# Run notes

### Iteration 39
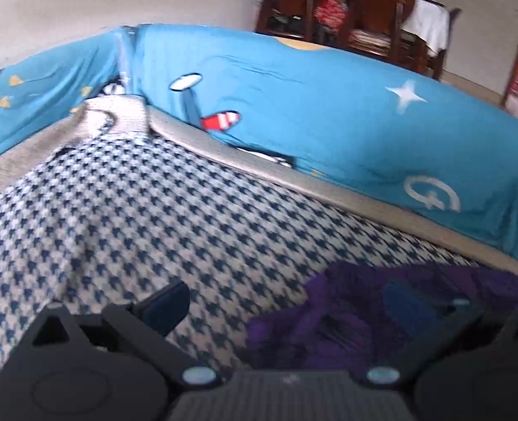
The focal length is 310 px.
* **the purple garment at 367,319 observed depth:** 23.6 centimetres

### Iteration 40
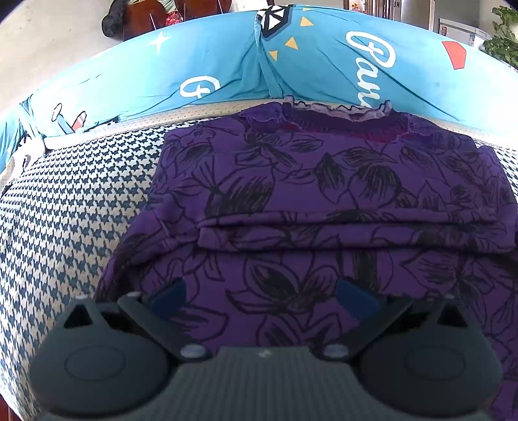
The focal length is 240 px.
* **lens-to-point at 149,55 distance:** 32.9 centimetres
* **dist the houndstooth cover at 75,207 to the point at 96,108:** 28.2 centimetres
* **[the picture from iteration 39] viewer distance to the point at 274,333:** 24.5 centimetres
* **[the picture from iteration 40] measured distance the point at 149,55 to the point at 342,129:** 36.7 centimetres
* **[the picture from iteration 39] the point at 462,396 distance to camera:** 4.6 centimetres
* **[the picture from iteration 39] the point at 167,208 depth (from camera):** 37.5 centimetres
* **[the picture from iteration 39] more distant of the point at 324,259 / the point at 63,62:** the point at 63,62
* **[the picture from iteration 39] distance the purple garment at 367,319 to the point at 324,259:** 10.3 centimetres
